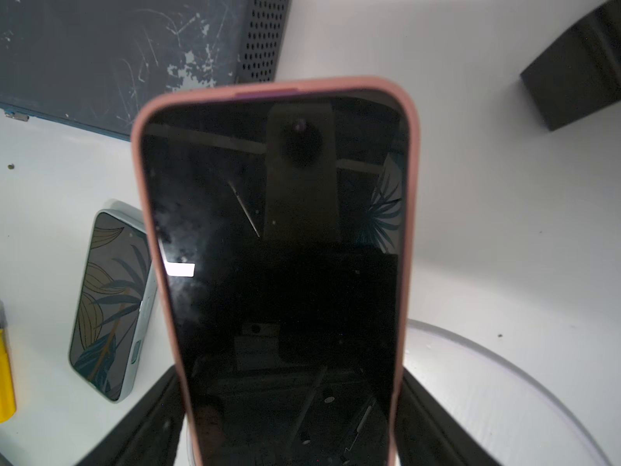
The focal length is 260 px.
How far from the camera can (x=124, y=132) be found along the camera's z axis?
15.6 cm

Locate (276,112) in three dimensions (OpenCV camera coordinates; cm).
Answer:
(-0.9, -2.9, 6.6)

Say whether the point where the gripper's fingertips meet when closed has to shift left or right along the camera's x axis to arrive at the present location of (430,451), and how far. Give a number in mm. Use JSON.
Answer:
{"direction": "right", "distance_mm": 39}

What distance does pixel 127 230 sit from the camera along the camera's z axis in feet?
0.661

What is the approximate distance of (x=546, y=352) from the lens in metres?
0.148

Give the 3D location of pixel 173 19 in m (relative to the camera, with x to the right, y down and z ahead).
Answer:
(-0.078, -0.113, 0.140)

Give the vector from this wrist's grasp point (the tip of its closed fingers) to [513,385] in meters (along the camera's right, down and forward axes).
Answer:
(0.117, 0.027, 0.056)

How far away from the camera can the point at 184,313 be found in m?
0.076

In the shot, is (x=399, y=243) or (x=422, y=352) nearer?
(x=399, y=243)

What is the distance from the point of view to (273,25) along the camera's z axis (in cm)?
15.6

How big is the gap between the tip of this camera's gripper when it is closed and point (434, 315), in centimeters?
10.2

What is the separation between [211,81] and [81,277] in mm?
221

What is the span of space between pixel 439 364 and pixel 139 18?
0.854 feet

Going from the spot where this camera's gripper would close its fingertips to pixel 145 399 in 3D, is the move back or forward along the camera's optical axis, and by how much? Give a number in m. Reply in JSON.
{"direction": "back", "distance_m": 0.023}

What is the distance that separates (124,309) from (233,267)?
0.639ft

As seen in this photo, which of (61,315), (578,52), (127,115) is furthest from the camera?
(61,315)

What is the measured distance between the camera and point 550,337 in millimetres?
147

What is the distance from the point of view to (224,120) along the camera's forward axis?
0.214 ft

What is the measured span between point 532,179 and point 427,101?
0.066 metres

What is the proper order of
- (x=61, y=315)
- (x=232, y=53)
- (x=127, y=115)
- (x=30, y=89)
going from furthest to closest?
(x=61, y=315) → (x=30, y=89) → (x=127, y=115) → (x=232, y=53)

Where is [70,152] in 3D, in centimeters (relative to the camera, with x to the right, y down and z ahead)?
(-22.7, -7.1, 22.5)

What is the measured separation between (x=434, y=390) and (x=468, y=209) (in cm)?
9.9

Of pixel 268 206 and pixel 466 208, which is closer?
pixel 268 206

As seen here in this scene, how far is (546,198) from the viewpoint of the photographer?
14.4 cm

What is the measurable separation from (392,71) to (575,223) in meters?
0.120

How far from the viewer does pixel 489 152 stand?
0.149 meters

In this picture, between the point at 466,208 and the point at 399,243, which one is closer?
the point at 399,243
